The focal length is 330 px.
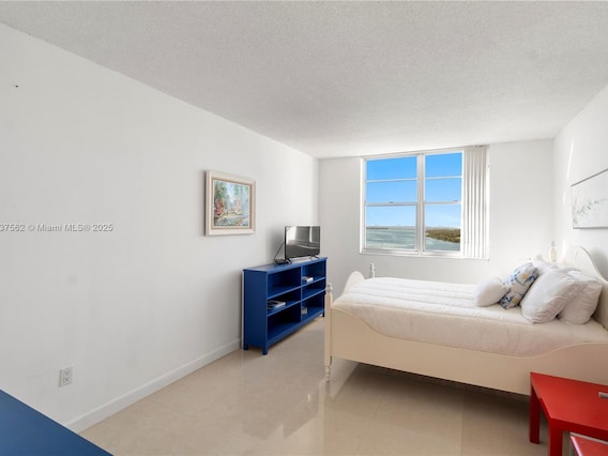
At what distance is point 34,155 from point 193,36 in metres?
1.16

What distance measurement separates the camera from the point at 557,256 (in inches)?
142

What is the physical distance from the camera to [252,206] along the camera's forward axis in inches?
149

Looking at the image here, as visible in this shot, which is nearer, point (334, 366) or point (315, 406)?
point (315, 406)

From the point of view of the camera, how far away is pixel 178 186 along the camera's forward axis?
291cm

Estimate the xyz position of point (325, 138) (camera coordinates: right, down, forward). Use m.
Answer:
(0.28, -1.10, 4.08)

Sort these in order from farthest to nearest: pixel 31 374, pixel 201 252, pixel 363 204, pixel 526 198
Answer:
pixel 363 204 → pixel 526 198 → pixel 201 252 → pixel 31 374

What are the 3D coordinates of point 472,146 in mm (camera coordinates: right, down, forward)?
(2240, -1086, 4302)

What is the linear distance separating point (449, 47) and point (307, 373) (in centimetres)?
275

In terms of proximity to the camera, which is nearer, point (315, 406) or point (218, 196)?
point (315, 406)

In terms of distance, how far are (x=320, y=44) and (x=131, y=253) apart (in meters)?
1.98

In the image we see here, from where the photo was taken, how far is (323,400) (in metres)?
2.54

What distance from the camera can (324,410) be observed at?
7.92ft

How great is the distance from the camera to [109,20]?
1.83m

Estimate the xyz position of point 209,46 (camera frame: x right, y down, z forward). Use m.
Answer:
(-0.57, -1.10, 2.04)

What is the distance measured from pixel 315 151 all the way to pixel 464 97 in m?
2.41

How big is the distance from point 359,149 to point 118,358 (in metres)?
3.64

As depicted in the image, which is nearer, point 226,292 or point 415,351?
point 415,351

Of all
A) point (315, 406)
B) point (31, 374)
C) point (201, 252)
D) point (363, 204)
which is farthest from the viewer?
point (363, 204)

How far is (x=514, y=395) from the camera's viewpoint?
2.60 metres

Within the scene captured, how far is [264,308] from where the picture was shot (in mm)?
3448

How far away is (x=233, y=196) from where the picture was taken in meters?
3.50

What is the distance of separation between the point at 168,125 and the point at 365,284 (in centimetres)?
238
